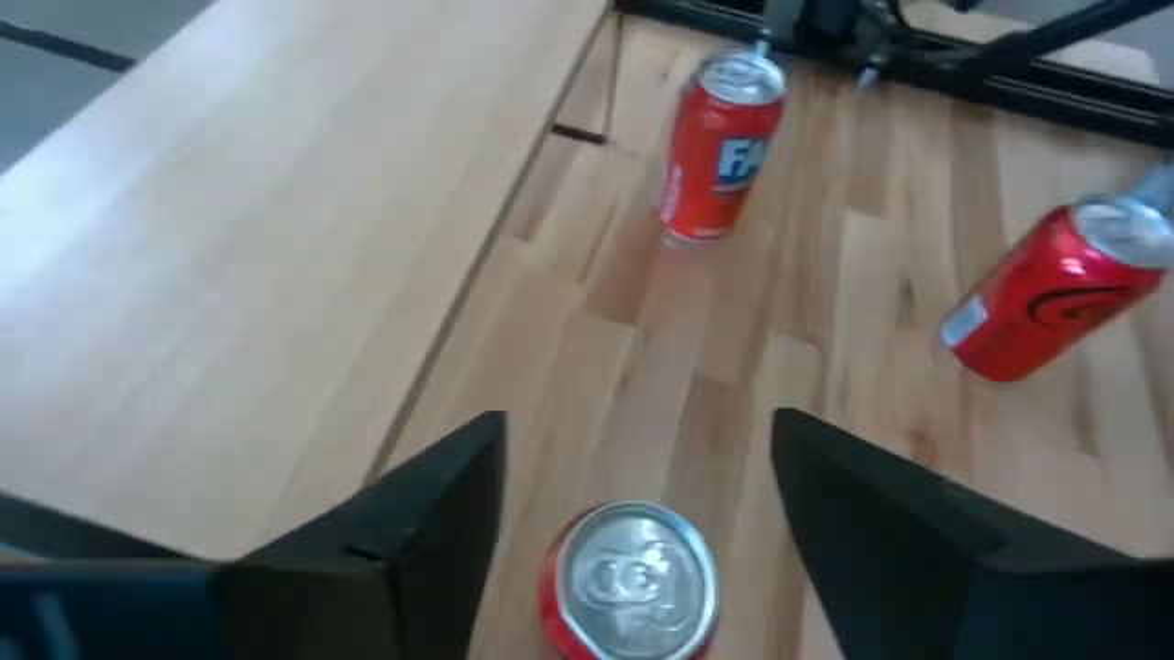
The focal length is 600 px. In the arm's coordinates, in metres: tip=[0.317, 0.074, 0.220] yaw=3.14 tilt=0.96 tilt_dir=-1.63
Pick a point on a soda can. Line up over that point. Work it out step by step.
Soda can: at (630, 574)
Going straight down, the gripper lands at: (598, 575)
Error right in the picture ~ 0.010 m
Error up in the picture ~ 0.000 m
Picture right, in the arm's axes = (cos(yaw), sin(yaw)) = (cos(3.14), sin(3.14)) = (-1.000, 0.002)
Picture up, in the arm's axes = (-sin(yaw), cos(yaw)) = (-0.002, -1.000)
Move = error right * picture right + error up * picture up = 0.010 * (-1.000, 0.002) + 0.000 * (-0.002, -1.000) = (-0.010, 0.000) m
Goal = tip + move = (0.317, 0.074) + (-0.010, 0.000) = (0.307, 0.074) m
Distance to move = sqrt((-0.010)**2 + 0.000**2) = 0.010 m
Already lined up (within 0.02 m)? 0.010 < 0.02, so yes
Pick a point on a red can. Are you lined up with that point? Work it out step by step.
Red can: at (736, 90)
Going straight down, the gripper lands at: (598, 575)
Error right in the picture ~ 0.084 m
Error up in the picture ~ 0.277 m
Picture right, in the arm's axes = (cos(yaw), sin(yaw)) = (cos(3.14), sin(3.14)) = (-1.000, 0.002)
Picture up, in the arm's axes = (-sin(yaw), cos(yaw)) = (-0.002, -1.000)
Move = error right * picture right + error up * picture up = 0.084 * (-1.000, 0.002) + 0.277 * (-0.002, -1.000) = (-0.085, -0.277) m
Goal = tip + move = (0.317, 0.074) + (-0.085, -0.277) = (0.232, -0.203) m
Distance to move = sqrt((-0.085)**2 + (-0.277)**2) = 0.290 m
Lined up (within 0.02 m)? 0.290 >= 0.02, so no
